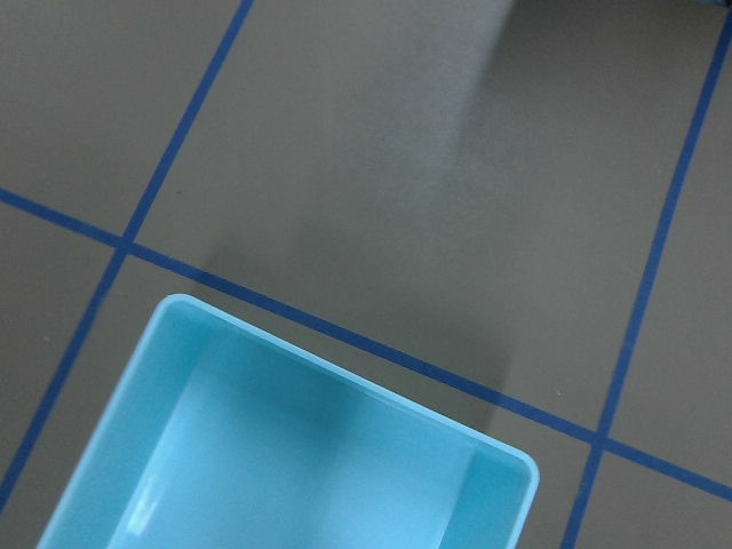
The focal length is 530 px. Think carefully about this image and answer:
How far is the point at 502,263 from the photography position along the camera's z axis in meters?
0.437

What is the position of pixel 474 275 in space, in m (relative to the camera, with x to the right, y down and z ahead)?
(0.089, 0.002, 0.435)

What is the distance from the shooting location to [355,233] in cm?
43.6

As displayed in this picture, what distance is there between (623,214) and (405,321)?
20.8cm

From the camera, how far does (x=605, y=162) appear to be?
1.491ft

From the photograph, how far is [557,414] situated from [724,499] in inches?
5.83

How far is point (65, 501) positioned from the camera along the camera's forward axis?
311mm

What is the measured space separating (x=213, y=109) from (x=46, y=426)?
0.935 feet

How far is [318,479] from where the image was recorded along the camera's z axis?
400 mm

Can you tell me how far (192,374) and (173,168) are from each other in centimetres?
17.0

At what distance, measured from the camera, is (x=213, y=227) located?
17.04 inches

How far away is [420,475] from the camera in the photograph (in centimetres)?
40.4

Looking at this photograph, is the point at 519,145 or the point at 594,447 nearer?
the point at 594,447

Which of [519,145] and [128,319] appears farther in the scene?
[519,145]

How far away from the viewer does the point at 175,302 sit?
346 mm

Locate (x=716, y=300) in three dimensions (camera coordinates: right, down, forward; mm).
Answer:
(293, 23, 440)

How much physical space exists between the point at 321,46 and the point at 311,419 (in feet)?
1.035

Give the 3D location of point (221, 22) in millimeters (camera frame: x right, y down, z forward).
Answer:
(-126, -218, 460)

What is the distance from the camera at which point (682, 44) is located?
1.554 ft

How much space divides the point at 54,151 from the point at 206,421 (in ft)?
0.842
